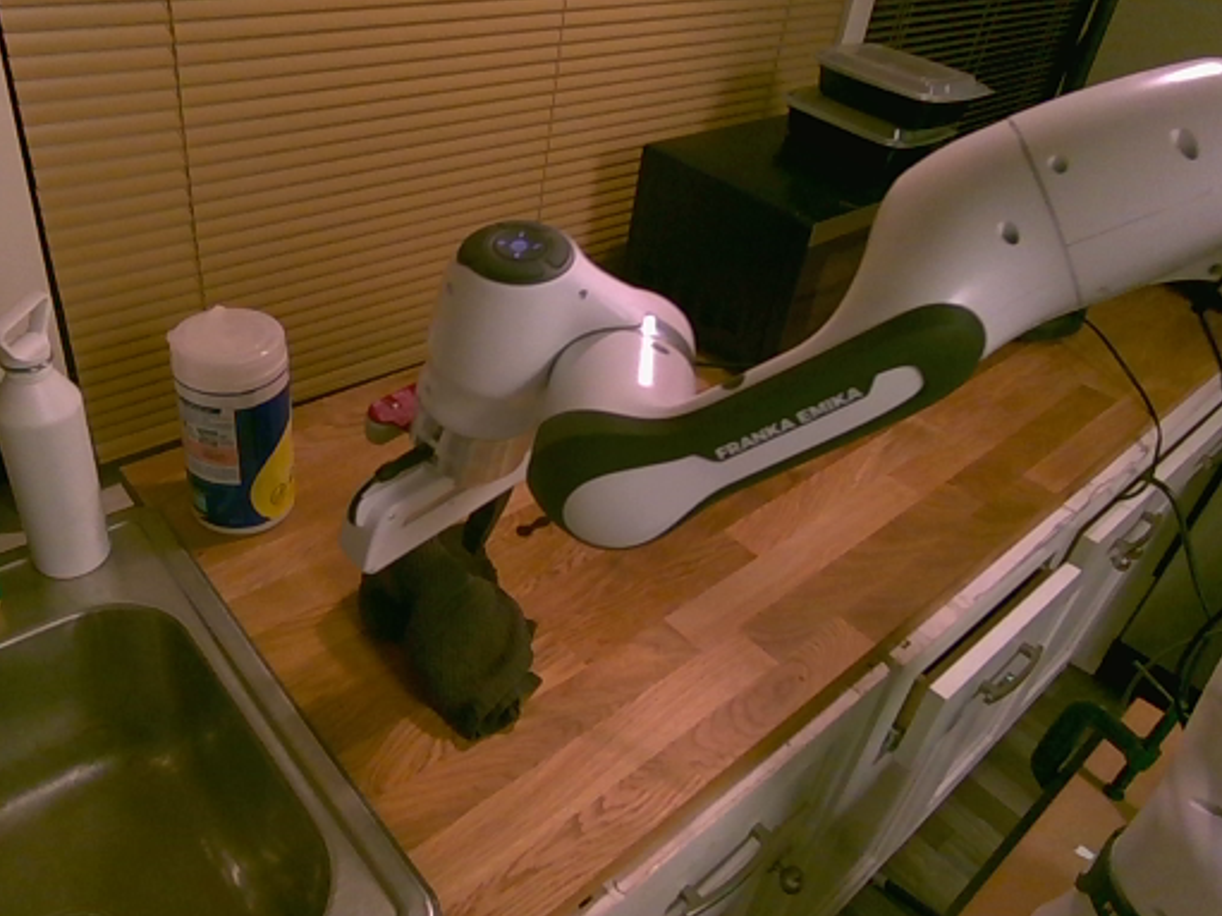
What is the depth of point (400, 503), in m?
0.656
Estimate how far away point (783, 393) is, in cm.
50.0
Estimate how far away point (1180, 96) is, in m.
0.450
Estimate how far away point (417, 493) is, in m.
0.664
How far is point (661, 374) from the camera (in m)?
0.577
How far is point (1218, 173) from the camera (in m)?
0.441
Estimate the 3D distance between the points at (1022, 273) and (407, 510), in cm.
40.4
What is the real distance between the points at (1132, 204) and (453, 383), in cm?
37.9
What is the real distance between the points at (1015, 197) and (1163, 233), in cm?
6.7
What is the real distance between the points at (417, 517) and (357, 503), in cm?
5.7
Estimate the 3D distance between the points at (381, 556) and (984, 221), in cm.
43.9
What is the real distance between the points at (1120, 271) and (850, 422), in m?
0.147
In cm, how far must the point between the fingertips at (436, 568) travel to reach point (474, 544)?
4.0
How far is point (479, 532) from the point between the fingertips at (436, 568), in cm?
4.8
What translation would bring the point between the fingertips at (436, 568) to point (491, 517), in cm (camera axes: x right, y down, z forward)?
4.7, -4.6, -1.6
